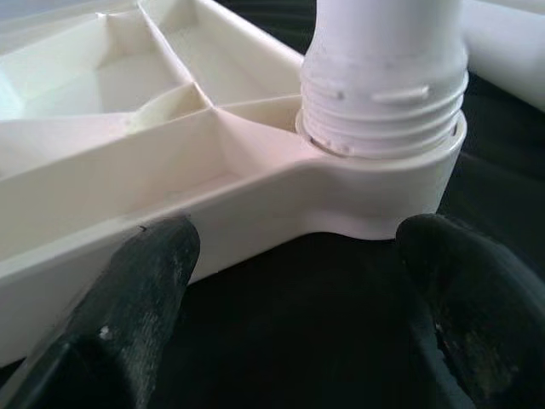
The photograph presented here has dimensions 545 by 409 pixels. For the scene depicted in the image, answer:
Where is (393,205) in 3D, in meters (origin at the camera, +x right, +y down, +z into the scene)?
(0.040, 0.002, 0.109)

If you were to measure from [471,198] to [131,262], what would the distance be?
116 mm

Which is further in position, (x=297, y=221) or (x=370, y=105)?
(x=297, y=221)

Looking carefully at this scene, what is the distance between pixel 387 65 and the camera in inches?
3.25

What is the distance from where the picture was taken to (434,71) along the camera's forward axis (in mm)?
83

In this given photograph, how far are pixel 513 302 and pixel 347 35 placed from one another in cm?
6.8

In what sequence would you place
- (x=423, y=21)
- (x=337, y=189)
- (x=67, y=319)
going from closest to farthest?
1. (x=67, y=319)
2. (x=423, y=21)
3. (x=337, y=189)

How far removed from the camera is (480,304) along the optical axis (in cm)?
6.6

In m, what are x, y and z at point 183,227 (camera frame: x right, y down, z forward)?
(-0.023, 0.007, 0.089)

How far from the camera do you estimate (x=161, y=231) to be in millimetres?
84

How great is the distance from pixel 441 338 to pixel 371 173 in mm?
51

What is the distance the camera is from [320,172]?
4.04 inches

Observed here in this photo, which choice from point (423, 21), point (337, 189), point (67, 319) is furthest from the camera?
point (337, 189)

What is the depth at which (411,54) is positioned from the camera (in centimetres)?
8.1

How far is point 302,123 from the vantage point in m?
0.109

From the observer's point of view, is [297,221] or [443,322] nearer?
[443,322]

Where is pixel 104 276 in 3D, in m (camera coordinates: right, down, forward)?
(-0.032, 0.015, 0.066)

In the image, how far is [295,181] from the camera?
10.5 centimetres

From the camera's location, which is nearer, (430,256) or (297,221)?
(430,256)

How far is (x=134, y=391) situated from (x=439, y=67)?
9.7 centimetres

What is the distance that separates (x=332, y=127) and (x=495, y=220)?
0.224 feet

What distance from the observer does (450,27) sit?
0.083 meters
